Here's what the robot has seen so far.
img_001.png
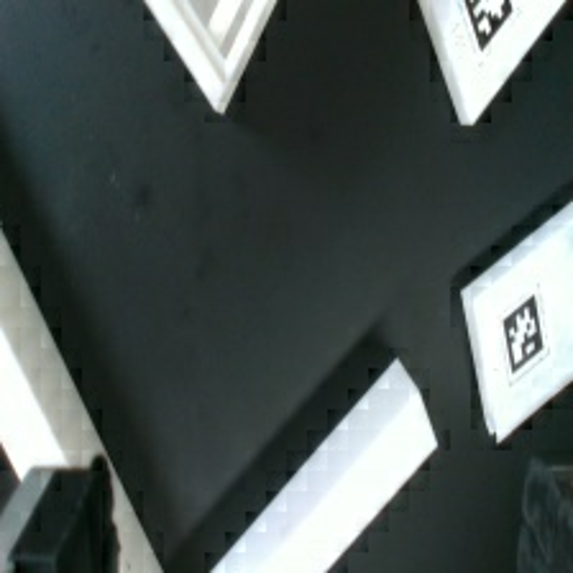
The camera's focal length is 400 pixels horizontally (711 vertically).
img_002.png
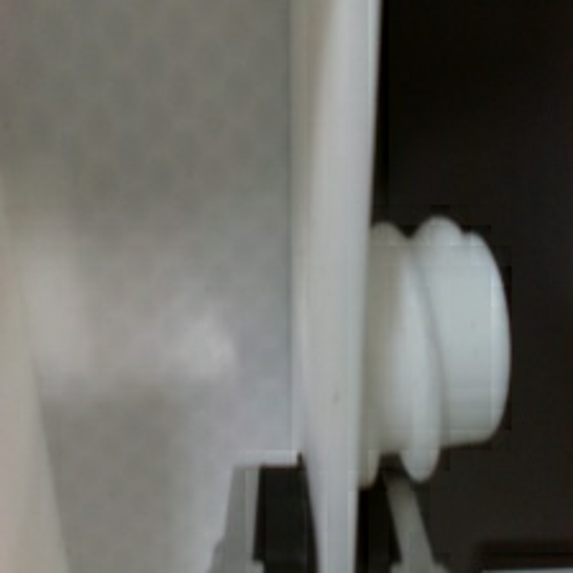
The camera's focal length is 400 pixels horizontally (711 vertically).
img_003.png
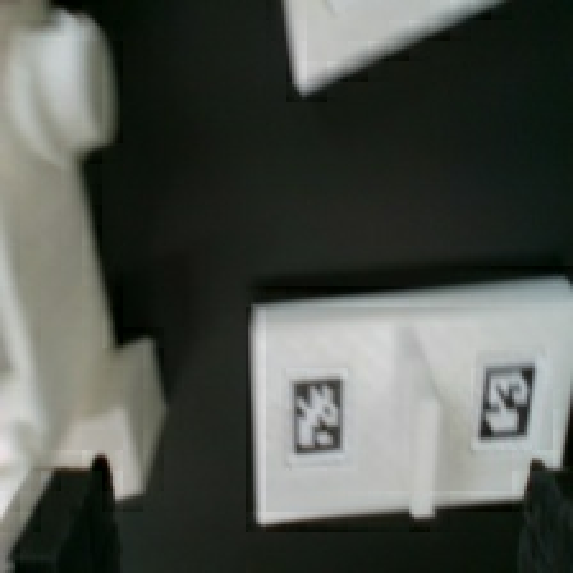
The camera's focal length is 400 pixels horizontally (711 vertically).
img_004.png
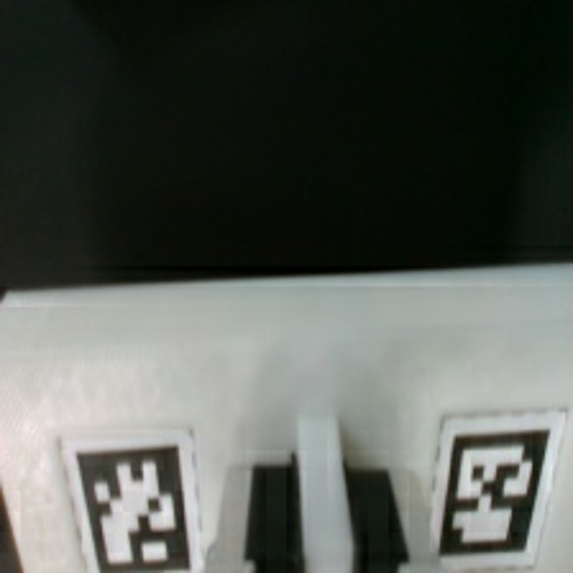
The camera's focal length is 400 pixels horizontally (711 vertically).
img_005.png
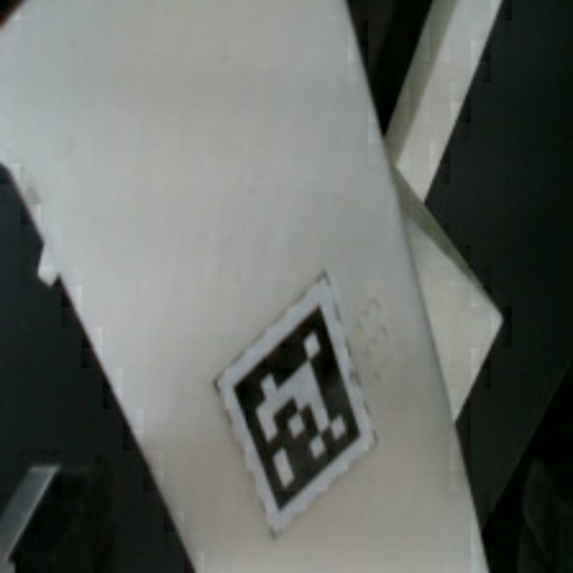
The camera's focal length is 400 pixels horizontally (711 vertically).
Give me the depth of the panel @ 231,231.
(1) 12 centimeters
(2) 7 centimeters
(2) 7 centimeters
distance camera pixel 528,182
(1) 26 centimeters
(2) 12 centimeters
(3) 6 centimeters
(1) 26 centimeters
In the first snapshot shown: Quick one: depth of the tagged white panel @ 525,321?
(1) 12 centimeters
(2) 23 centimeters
(2) 23 centimeters
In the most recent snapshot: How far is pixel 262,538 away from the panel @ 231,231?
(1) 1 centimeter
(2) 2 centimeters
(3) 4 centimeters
(3) 4 centimeters
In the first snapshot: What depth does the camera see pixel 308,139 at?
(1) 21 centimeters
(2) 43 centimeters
(1) 21 centimeters
